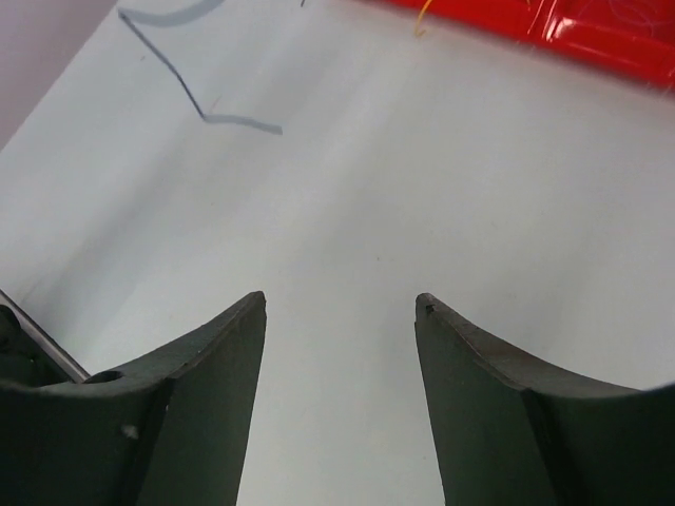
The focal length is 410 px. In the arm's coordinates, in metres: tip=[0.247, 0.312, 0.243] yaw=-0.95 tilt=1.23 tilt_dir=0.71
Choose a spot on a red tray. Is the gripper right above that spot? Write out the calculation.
Red tray: at (619, 36)
Spot straight below the gripper: (405, 356)
Offset right in the image ≈ 0.199 m
Offset up in the image ≈ 0.250 m
Image right, in the arm's axes = (cos(yaw), sin(yaw)) = (cos(-0.95), sin(-0.95)) = (0.582, -0.813)
Image up, in the arm's axes = (-sin(yaw), cos(yaw)) = (0.813, 0.582)
Move = offset right × image right + offset up × image up = 0.199 × (0.582, -0.813) + 0.250 × (0.813, 0.582) = (0.319, -0.016) m
New position = tip + move = (0.247, 0.312) + (0.319, -0.016) = (0.566, 0.296) m
Length of the move = √(0.319² + (-0.016)²) = 0.319 m
Lined up (within 0.02 m)? 0.319 ≥ 0.02, so no
